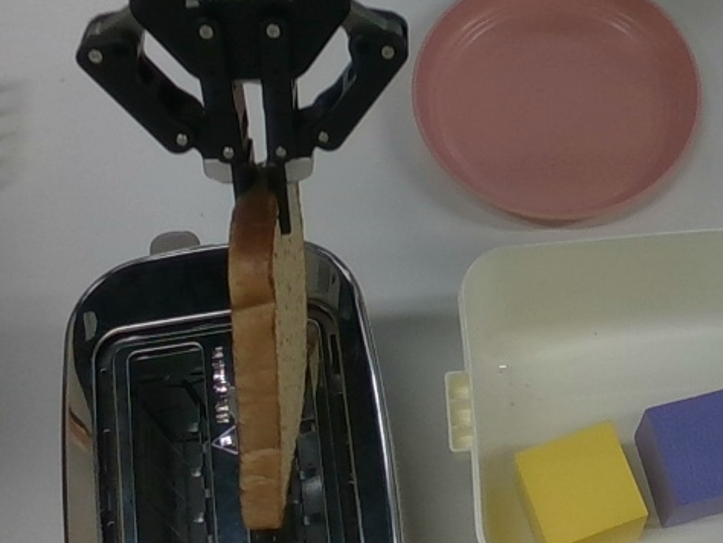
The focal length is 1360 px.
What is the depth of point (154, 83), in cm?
54.7
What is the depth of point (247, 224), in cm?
58.1
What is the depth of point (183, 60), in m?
0.53
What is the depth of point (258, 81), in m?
0.54
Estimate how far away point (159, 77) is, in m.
0.55
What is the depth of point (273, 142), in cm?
55.7
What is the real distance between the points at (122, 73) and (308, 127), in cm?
7.6
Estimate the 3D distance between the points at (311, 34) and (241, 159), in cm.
6.8
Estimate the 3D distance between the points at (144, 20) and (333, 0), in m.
0.07
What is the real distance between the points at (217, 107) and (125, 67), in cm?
3.8
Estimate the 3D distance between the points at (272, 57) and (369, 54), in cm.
3.8
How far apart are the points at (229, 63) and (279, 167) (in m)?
0.05
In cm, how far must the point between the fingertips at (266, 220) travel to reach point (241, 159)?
3.7
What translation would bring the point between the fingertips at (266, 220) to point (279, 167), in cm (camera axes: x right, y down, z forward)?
1.1, -2.2, -2.8
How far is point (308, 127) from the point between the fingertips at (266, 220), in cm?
5.6
